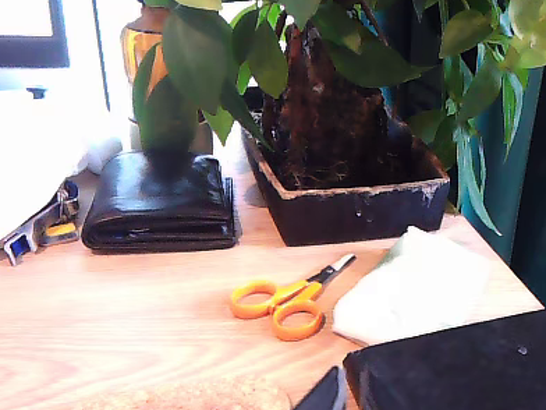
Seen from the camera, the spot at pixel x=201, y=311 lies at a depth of 35.6 cm.
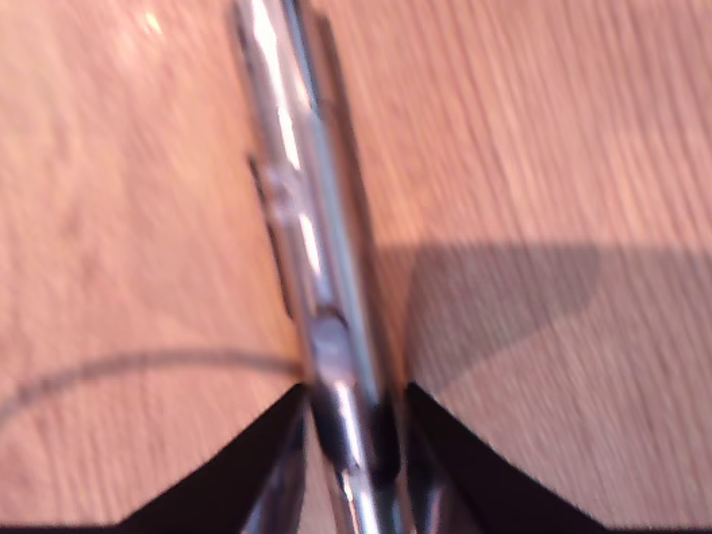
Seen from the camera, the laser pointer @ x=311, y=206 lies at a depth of 11.3 cm.
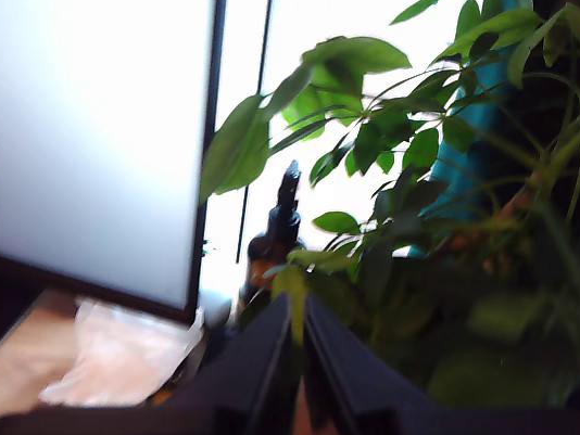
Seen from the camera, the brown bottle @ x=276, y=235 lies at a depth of 45.2 cm.
